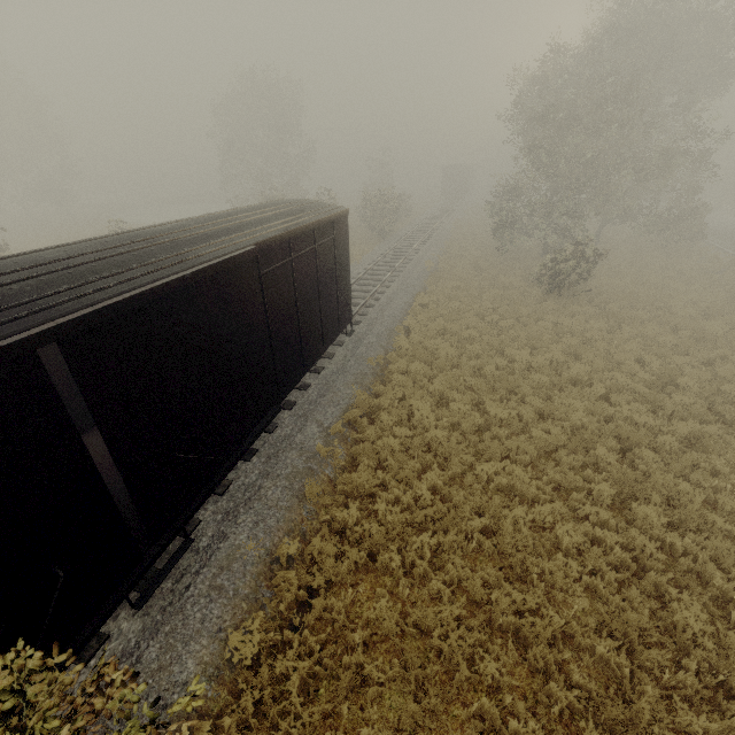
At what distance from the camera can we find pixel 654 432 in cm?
1008

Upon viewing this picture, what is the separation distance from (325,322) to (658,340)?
12893 mm

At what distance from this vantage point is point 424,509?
24.6ft

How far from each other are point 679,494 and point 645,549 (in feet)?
8.23

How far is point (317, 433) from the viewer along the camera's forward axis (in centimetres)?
968

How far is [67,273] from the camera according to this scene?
179 inches

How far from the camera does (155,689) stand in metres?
5.05

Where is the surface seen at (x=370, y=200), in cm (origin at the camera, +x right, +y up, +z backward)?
(24, 1401, -3081)

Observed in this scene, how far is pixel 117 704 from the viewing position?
2.82 m

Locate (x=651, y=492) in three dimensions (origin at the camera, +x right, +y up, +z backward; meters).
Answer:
(6.39, -2.80, -8.27)

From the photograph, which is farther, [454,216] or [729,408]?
[454,216]

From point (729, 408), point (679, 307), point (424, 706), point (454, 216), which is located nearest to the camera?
point (424, 706)

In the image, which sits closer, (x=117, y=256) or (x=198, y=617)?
(x=117, y=256)

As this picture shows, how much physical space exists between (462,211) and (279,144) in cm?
2314

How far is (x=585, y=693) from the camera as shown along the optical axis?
515 centimetres

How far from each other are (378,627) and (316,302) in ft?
24.0

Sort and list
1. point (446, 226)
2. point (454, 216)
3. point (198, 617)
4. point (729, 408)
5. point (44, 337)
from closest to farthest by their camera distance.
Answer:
point (44, 337), point (198, 617), point (729, 408), point (446, 226), point (454, 216)

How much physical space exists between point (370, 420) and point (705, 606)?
7.70 m

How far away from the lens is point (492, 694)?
17.7 feet

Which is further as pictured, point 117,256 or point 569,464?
point 569,464

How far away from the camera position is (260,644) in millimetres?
5781
